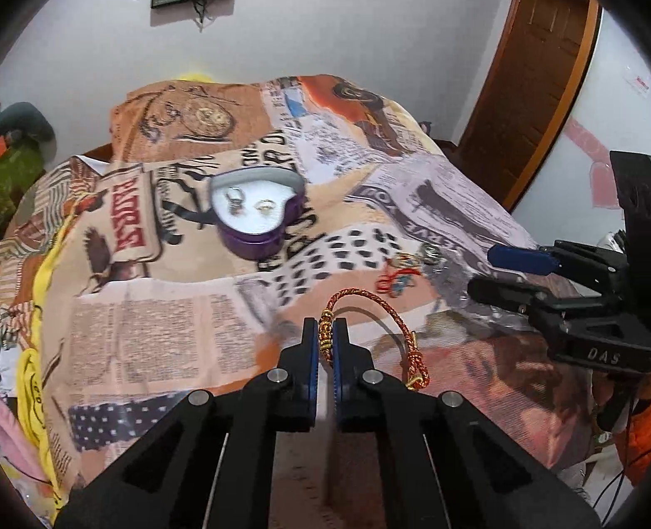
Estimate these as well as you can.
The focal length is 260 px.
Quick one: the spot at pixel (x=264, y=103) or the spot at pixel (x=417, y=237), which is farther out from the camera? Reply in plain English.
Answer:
The farther one is the spot at pixel (x=264, y=103).
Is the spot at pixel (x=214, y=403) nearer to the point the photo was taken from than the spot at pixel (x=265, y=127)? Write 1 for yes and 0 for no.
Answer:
1
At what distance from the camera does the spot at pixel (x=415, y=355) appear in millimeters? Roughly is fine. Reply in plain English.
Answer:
128 mm.
